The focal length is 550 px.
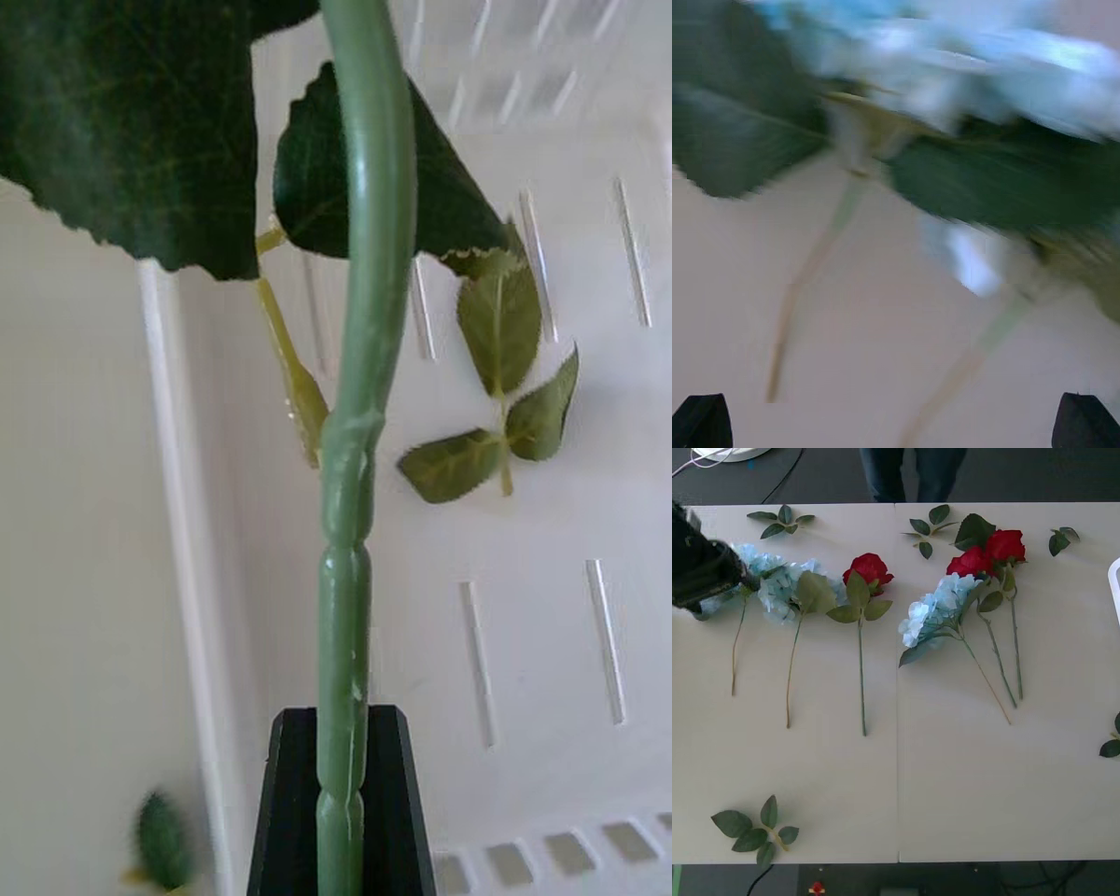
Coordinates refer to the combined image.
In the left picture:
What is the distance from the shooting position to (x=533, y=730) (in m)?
0.238

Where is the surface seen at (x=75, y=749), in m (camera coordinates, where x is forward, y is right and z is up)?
(0.231, -0.108, -0.127)

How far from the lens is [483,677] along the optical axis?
0.780ft

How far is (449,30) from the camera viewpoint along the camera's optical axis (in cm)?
20.5

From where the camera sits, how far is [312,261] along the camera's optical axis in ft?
0.793

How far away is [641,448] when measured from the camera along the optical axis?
24.7cm

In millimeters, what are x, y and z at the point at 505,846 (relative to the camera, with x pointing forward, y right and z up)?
(228, 74, -167)

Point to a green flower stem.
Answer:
(350, 419)

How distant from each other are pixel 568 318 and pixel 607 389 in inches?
1.46

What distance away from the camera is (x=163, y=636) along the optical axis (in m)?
0.236

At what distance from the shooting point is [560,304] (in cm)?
24.7

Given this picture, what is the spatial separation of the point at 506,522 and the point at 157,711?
0.172 metres

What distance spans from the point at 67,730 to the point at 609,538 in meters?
0.250

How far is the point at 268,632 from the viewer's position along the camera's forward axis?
23.2 cm

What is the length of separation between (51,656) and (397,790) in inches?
7.86
